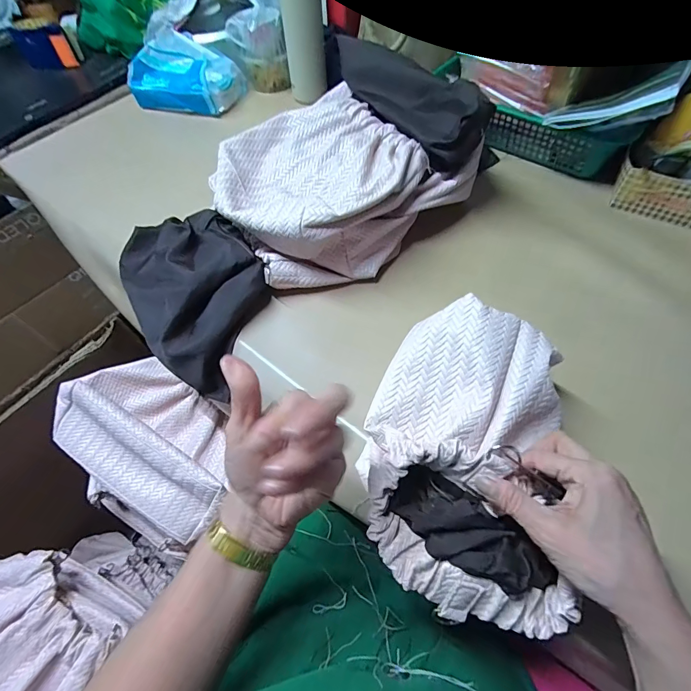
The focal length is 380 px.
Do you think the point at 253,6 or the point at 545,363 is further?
the point at 253,6

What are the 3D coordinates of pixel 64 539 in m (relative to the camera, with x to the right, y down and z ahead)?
(-0.585, 0.403, 0.796)

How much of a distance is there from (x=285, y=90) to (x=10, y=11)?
3.396ft

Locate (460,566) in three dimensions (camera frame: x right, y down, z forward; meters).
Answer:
(0.081, 0.156, 0.269)

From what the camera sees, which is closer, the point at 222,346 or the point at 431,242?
the point at 222,346

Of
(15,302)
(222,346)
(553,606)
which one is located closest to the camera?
(553,606)

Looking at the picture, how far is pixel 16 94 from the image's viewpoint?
40.42 inches

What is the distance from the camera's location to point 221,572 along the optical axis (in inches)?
10.66

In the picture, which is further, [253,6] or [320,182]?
[253,6]

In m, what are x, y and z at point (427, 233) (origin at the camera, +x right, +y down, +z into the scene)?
(0.125, -0.171, 0.582)

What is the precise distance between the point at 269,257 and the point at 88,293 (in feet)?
3.080

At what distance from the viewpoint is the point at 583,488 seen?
253 mm

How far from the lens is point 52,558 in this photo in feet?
1.755

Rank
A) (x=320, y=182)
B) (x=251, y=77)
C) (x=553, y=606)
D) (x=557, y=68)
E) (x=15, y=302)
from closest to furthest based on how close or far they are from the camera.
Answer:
(x=553, y=606), (x=320, y=182), (x=557, y=68), (x=251, y=77), (x=15, y=302)

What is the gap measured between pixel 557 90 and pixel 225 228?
56.2 cm

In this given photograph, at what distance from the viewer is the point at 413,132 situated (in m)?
0.521

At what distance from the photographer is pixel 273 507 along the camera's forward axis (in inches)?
10.42

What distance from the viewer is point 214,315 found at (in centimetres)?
46.9

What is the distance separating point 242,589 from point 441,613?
14.6 cm

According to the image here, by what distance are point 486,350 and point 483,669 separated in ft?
0.871

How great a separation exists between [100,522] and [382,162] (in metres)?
0.950

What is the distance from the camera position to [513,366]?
343 millimetres

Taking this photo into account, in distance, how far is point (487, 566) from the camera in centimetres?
26.5
